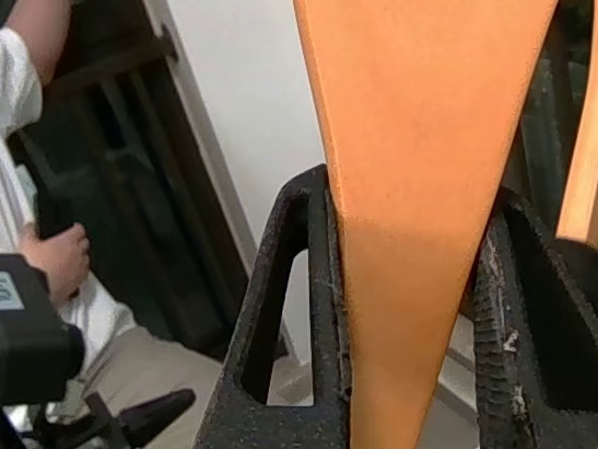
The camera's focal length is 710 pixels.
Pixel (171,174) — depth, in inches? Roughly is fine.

63 in

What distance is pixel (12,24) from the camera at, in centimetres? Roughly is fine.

132 cm

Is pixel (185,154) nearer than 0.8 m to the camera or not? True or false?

false

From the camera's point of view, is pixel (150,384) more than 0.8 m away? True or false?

true

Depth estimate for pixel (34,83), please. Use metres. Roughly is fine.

1.31 m

